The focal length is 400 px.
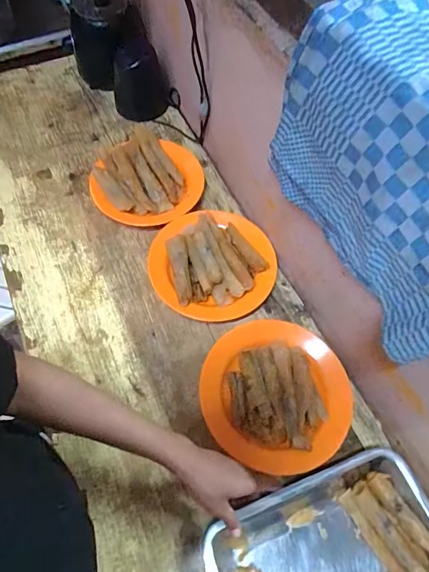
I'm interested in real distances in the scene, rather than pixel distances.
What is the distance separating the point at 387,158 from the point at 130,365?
44.1 centimetres

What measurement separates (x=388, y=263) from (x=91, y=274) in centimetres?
46.9

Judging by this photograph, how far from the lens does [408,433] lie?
540 millimetres

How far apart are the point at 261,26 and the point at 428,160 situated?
280 mm

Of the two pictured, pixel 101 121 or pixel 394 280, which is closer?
pixel 394 280

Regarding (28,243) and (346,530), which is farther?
(28,243)

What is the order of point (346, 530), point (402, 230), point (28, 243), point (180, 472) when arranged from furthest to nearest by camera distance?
point (28, 243) → point (346, 530) → point (180, 472) → point (402, 230)

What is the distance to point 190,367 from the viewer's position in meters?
0.607

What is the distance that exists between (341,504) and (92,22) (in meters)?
0.964

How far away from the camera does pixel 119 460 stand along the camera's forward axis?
1.790ft

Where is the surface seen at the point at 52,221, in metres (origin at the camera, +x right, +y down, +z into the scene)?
(-0.303, -0.121, 0.721)

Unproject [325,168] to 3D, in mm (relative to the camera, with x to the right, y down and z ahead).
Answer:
(125, -135, 456)

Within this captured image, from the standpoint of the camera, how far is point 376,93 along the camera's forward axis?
1.234ft

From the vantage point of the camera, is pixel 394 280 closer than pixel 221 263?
Yes

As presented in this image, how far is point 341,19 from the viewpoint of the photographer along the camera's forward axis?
396 mm

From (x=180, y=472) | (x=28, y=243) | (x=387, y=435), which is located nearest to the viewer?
(x=180, y=472)

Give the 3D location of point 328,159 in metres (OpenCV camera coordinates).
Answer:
(0.126, -0.142, 0.446)

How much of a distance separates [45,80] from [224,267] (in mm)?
666

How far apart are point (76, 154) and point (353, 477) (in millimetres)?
755

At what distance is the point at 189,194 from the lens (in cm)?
73.8

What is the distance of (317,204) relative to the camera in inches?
19.37

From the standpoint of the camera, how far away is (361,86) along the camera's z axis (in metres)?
0.385

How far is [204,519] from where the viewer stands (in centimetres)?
52.3
